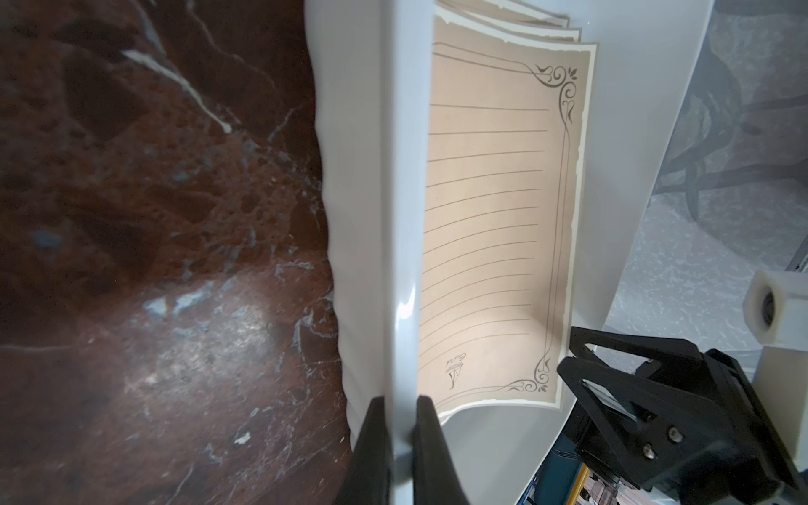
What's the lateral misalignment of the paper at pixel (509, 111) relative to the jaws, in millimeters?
Right: 60 millimeters
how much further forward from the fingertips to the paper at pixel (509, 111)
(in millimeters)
113 millimeters
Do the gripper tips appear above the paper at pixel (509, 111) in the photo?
No
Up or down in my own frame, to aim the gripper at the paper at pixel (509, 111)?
Up
